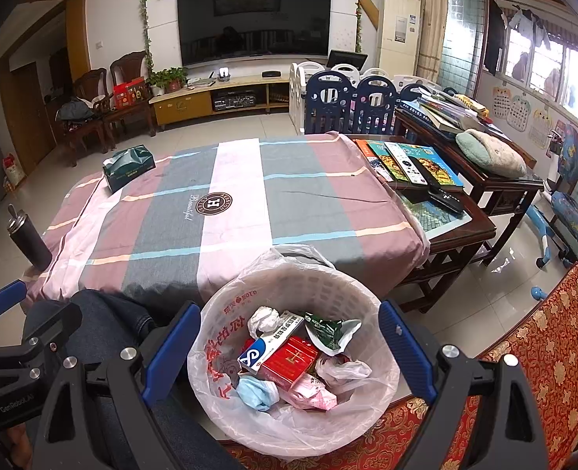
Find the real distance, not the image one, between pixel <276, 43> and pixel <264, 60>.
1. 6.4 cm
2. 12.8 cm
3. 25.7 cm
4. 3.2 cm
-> 3
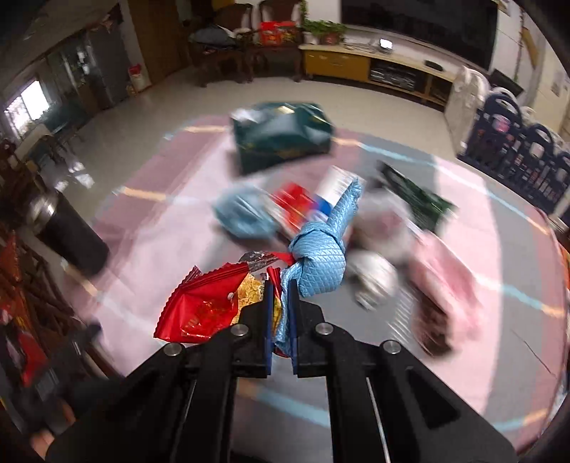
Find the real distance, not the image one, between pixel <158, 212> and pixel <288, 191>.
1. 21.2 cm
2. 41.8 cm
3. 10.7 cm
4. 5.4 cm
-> 1
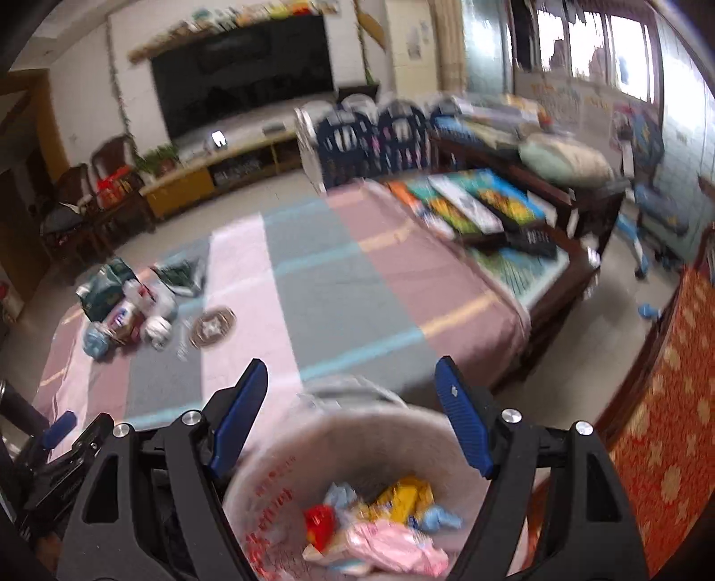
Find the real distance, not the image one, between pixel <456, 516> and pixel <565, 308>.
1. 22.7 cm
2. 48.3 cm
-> 2
